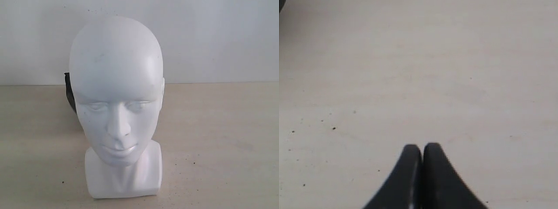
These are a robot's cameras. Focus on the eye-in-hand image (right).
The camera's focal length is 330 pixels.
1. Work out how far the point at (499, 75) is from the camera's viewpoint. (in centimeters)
41.8
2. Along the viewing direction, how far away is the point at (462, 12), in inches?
22.0
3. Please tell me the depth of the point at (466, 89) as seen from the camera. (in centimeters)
40.4
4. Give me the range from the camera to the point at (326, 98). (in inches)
16.7
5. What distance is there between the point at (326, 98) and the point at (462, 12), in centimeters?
27.6
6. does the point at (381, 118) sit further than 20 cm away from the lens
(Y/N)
Y.
